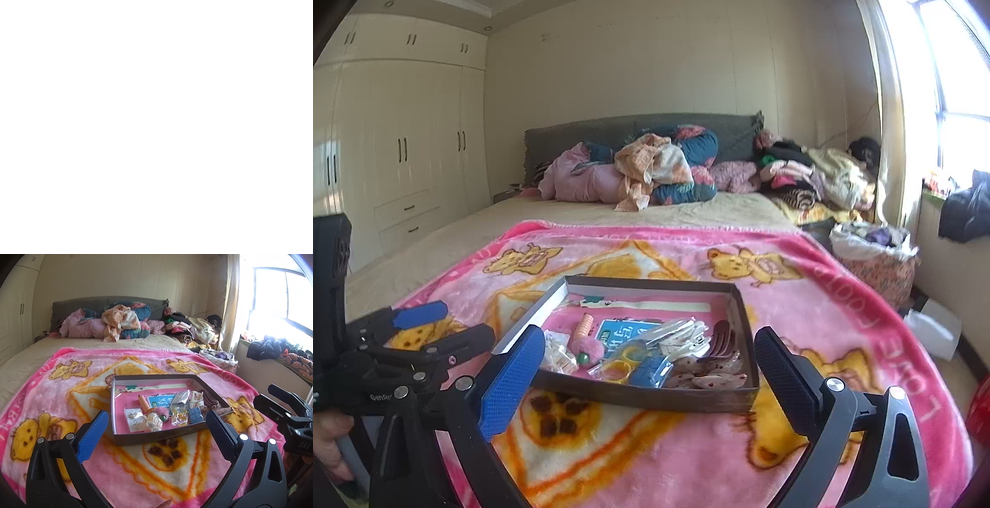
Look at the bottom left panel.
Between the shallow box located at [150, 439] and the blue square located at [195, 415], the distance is 4.7 inches.
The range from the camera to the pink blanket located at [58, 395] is 11.2 inches.
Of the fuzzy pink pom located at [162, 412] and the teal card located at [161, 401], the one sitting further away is the teal card.
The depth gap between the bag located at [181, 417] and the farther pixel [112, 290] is 55.3 inches.
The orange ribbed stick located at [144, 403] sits 11.7 inches from the camera.
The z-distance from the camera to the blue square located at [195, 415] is 10.4 inches.
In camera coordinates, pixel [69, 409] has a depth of 9.9 inches.
